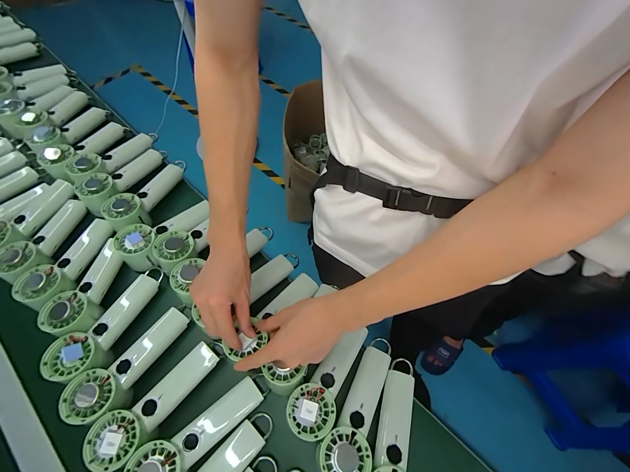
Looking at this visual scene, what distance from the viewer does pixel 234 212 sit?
37.5 centimetres

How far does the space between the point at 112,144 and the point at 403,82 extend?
676 mm

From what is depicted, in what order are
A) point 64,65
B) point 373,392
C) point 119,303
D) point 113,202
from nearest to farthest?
point 373,392 → point 119,303 → point 113,202 → point 64,65

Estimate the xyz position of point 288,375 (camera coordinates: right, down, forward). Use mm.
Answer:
(-37, 191, 389)

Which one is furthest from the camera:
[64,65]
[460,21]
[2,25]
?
[2,25]

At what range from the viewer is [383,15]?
7.08 inches

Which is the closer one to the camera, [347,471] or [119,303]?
[347,471]

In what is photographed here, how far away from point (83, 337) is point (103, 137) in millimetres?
457

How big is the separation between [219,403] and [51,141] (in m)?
0.629

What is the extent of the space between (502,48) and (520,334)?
4.246ft

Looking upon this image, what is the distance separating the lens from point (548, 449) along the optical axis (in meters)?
1.232

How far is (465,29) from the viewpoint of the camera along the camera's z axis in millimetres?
168

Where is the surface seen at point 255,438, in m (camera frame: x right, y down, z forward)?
(-0.081, 0.277, 0.388)

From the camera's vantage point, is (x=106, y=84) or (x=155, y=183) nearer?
(x=155, y=183)

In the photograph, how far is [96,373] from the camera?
0.391 m

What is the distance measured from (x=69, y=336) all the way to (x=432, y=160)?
532mm

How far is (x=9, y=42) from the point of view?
82.9 cm

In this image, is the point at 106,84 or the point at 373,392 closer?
the point at 373,392

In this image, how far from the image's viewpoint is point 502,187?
0.250 meters

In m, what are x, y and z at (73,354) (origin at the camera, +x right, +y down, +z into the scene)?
(-0.336, 0.165, 0.395)

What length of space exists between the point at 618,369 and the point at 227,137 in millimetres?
1208

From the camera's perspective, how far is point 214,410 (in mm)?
393

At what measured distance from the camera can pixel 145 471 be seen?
0.337m
